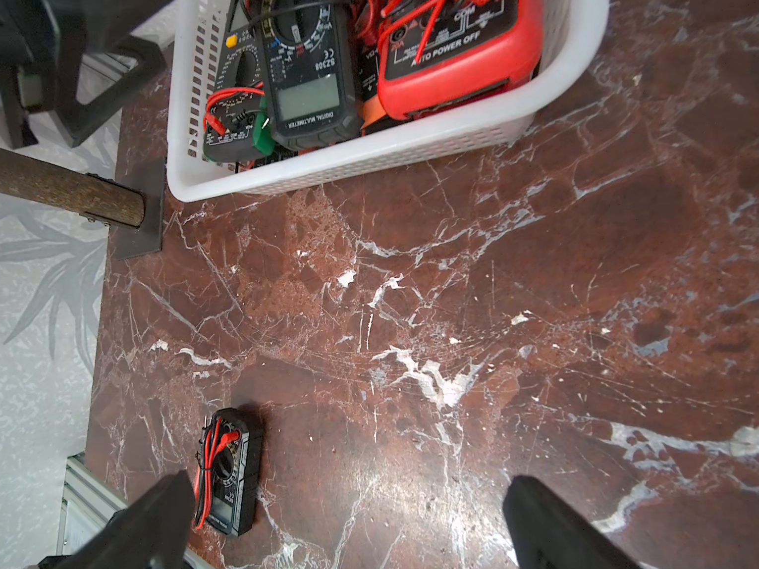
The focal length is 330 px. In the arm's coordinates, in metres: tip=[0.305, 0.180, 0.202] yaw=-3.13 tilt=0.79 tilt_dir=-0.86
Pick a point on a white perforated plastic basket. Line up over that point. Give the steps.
White perforated plastic basket: pixel (494, 120)
Going straight down, the gripper lands at: (486, 395)
Gap right in the image ≈ 0.029 m
Gap up in the image ≈ 0.143 m
Image right, in the arm's axes = (cos(yaw), sin(yaw)) = (cos(-3.13), sin(-3.13)) = (-1.000, -0.012)
Image up, in the arm's axes = (-sin(yaw), cos(yaw)) = (0.012, -1.000)
Move = gap right × image right + gap up × image up = 0.029 × (-1.000, -0.012) + 0.143 × (0.012, -1.000) = (-0.027, -0.143) m
New position = tip + move = (0.305, 0.180) + (-0.027, -0.143) = (0.278, 0.037) m
Length of the move = √((-0.027)² + (-0.143)²) = 0.146 m
Lined up before the move (within 0.02 m)? 0.146 ≥ 0.02, so no
